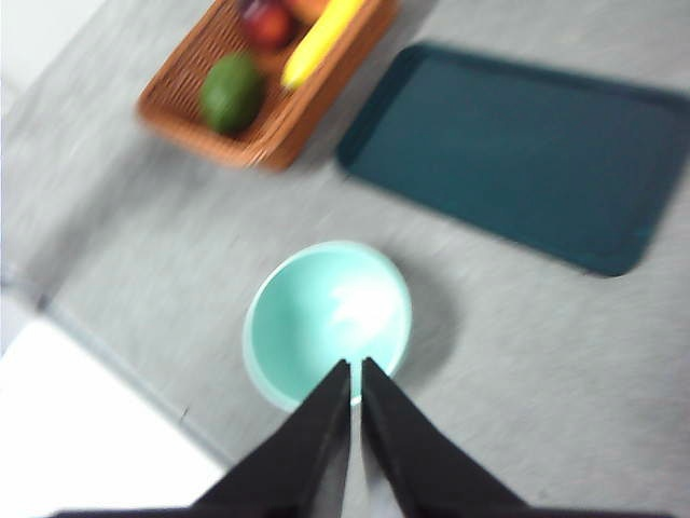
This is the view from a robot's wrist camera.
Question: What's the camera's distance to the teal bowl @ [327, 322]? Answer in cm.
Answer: 39.0

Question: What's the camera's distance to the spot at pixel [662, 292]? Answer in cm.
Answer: 32.1

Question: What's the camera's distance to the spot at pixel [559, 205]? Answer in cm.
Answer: 36.6

